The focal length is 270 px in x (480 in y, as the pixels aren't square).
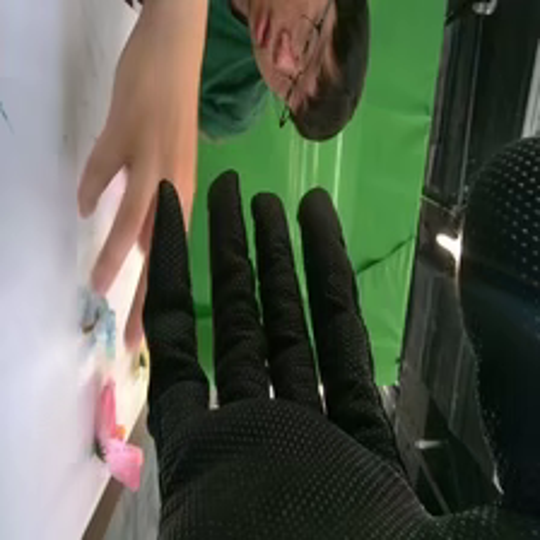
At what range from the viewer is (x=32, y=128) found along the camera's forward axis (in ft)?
0.625

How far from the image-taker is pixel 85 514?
0.866 ft

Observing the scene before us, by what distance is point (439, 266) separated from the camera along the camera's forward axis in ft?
8.245

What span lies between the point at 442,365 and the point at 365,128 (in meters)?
1.656

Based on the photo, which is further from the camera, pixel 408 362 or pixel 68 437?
pixel 408 362

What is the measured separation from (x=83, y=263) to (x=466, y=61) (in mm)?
2998

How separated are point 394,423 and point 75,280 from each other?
3416 mm

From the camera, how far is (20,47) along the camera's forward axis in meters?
0.179

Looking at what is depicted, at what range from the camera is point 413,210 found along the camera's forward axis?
148.5cm

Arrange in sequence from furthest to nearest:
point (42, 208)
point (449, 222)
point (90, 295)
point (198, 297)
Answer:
1. point (449, 222)
2. point (198, 297)
3. point (90, 295)
4. point (42, 208)

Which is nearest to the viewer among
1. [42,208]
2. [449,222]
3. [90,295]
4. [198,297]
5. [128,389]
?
[42,208]

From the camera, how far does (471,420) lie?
6.743 feet

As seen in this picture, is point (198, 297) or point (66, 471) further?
point (198, 297)

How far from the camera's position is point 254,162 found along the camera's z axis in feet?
4.593

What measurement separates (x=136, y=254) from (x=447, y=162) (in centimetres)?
289.4

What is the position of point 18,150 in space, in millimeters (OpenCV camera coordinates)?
(-170, -44, 180)

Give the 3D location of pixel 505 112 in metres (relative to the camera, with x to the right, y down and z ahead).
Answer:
(1.717, -0.650, 1.994)

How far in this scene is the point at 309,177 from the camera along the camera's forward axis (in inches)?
56.56

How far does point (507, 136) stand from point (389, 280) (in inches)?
50.69

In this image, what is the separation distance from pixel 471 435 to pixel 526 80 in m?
1.464

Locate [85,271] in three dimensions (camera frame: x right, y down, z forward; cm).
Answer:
(-17.6, 0.2, 25.5)

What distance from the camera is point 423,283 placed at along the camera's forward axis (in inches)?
106.89

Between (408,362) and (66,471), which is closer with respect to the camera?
(66,471)
